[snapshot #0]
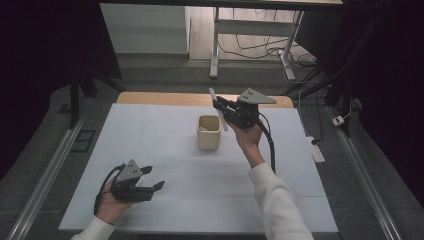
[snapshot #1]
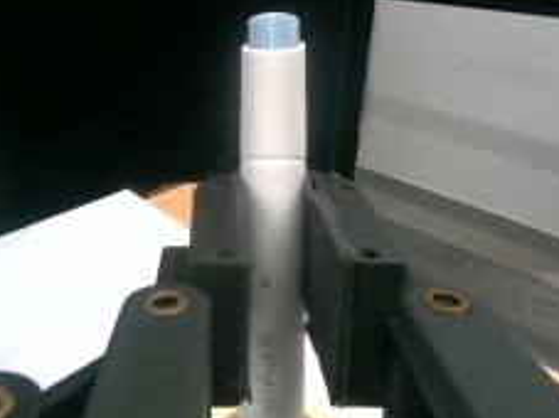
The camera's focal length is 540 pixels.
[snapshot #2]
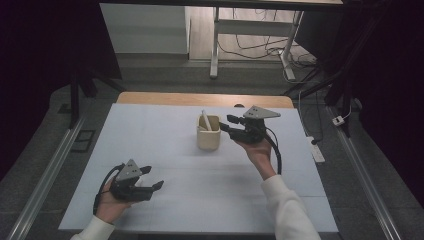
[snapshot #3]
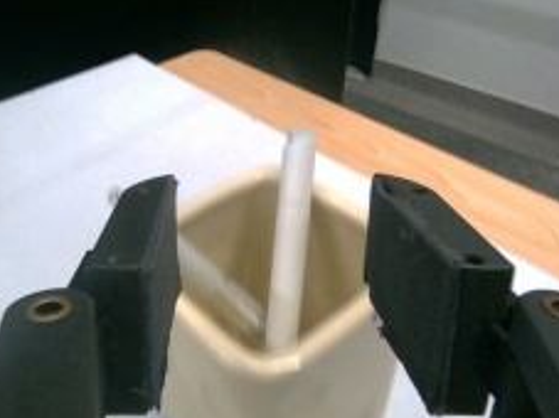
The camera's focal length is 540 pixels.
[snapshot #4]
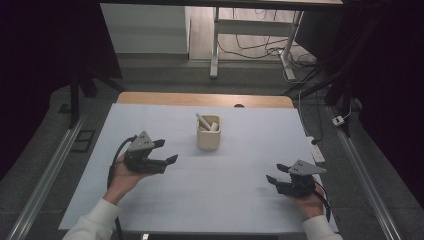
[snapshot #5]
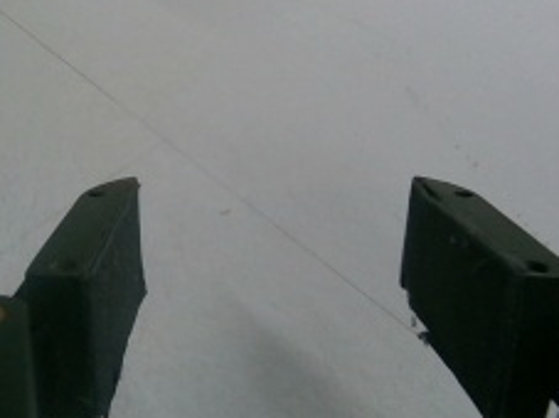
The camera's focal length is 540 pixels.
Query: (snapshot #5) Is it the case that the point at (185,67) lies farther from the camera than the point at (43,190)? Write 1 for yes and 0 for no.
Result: 1
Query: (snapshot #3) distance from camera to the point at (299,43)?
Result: The camera sees the point at (299,43) at a depth of 129 centimetres.
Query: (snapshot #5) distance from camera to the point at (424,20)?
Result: The point at (424,20) has a depth from the camera of 24 centimetres.
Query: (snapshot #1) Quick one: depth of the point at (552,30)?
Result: Seen from the camera, the point at (552,30) lies at a depth of 137 centimetres.
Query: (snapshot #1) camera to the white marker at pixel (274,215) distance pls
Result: The z-distance from the camera to the white marker at pixel (274,215) is 9 centimetres.
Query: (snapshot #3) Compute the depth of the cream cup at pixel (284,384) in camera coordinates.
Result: The cream cup at pixel (284,384) sits 15 centimetres from the camera.
